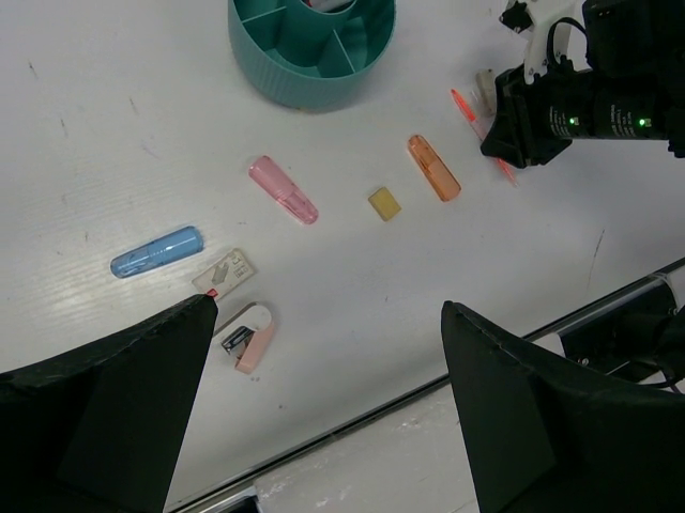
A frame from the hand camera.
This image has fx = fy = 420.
Along the gripper's pointing direction, the pink pen seen at (264, 171) lies ahead of the fingertips by 0.258 metres.
From where the picture was taken, the blue-ink pen seen at (184, 243) is about 0.402 metres away.
To reach the blue-ink pen seen at (184, 243), the hand has to go left.
Seen from the wrist camera, the pink pen seen at (264, 171) is offset from the fingertips by 0.075 metres to the left.
